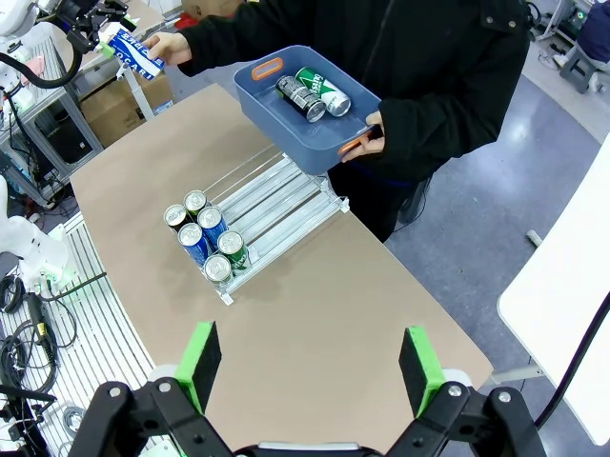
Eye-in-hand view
In this photo, does the spot at 186,261 lie less than 200cm from the point the shot was taken from? Answer in JSON. -> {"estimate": true}
how far apart the spot at 111,280 and the spot at 503,84
Give it in cm. Answer in JSON. -> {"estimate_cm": 101.3}
At what distance from the camera does the spot at 408,414 appear, in cm? Answer in JSON. -> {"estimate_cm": 64.0}
In three-dimensional space, how far apart are the spot at 408,414 and the spot at 87,108, in cm? Answer in JSON. -> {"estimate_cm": 232.8}
Judging from the image, how far is the spot at 186,261 from the spot at 458,307, in cm? Answer in JSON. -> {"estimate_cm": 142.5}
How far is the spot at 169,40 from me, looking through this camera, in cm? Answer in JSON. -> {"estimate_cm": 61.5}
How far off is the spot at 87,108 from whoever took this picture, in cm? Answer in JSON. -> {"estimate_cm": 178.5}
Give me the depth of the spot at 111,280. Give it in cm. Answer in JSON. -> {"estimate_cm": 77.9}
